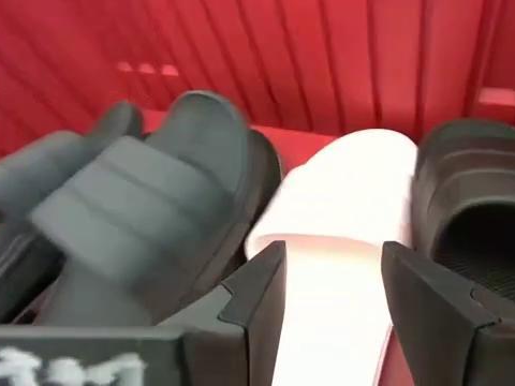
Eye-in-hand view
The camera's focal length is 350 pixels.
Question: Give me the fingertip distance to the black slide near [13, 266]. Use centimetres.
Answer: It measures 22.3 cm.

